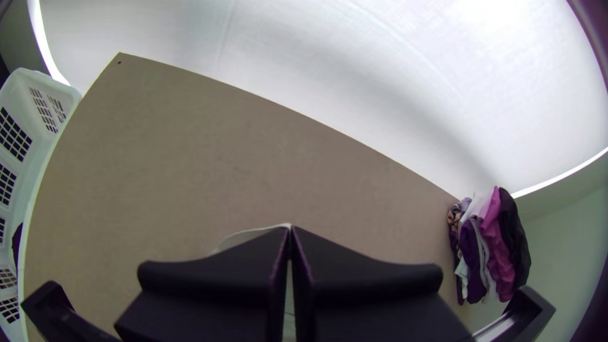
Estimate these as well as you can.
the point at column 313, row 40 camera depth (meters): 0.32
depth reading for the point at column 187, row 73 (meters): 0.33
camera proximity the point at column 430, row 122 vs the point at column 268, row 17: point at column 268, row 17
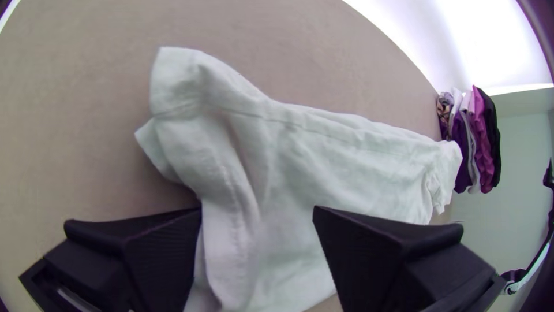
the point at column 186, row 92 camera depth (meters): 0.08
depth reading for the point at column 194, row 296 (meters): 0.09
camera proximity the point at column 276, row 147 vs the point at column 252, row 18: point at column 276, row 147
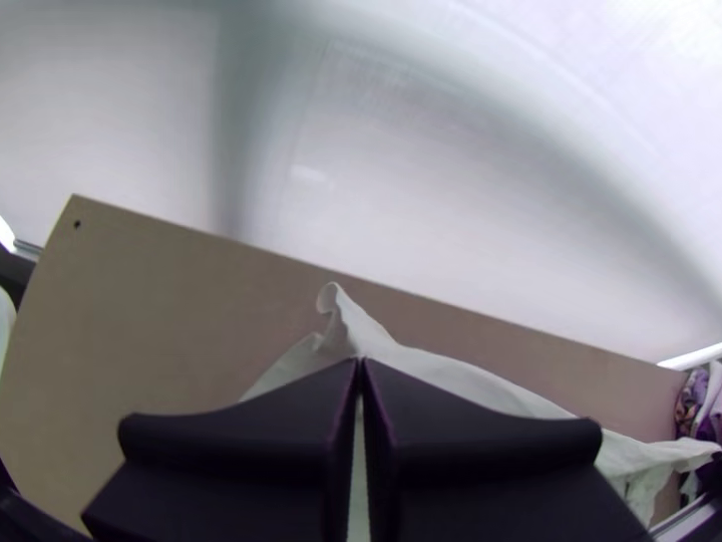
the point at column 144, row 280 camera depth (meters): 0.22
depth reading for the point at column 148, row 530 (meters): 0.03
camera proximity the point at column 429, row 216 vs the point at column 633, row 156: point at column 633, row 156
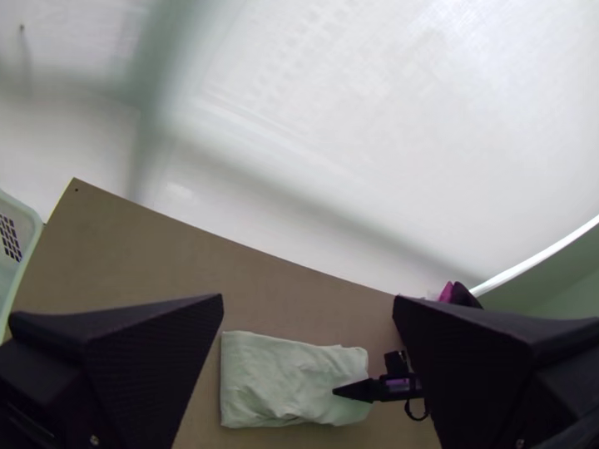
the point at column 303, row 48 camera depth (meters): 0.36
depth reading for the point at column 418, row 307 (meters): 0.09
camera proximity the point at column 285, row 41 vs the point at column 375, row 292: point at column 285, row 41
